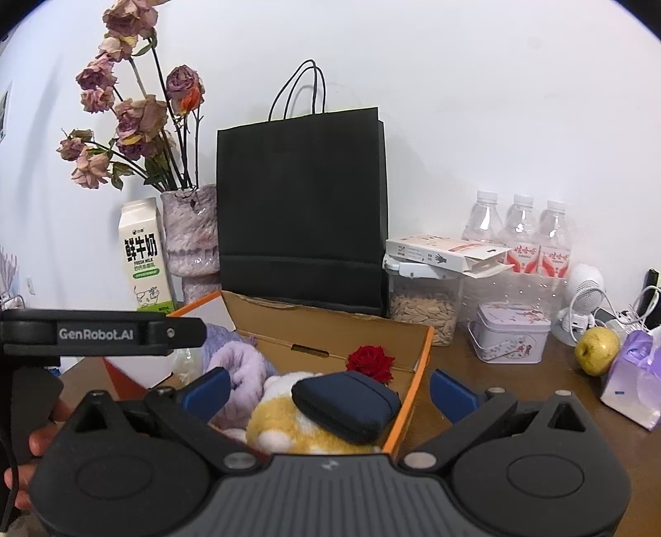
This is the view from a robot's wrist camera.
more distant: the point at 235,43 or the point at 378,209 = the point at 235,43
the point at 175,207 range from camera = 42.7 cm
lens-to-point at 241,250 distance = 44.5 cm
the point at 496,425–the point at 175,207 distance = 49.4 cm
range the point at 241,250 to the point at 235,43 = 41.9 cm
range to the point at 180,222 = 43.4 cm
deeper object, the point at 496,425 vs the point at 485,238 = the point at 485,238
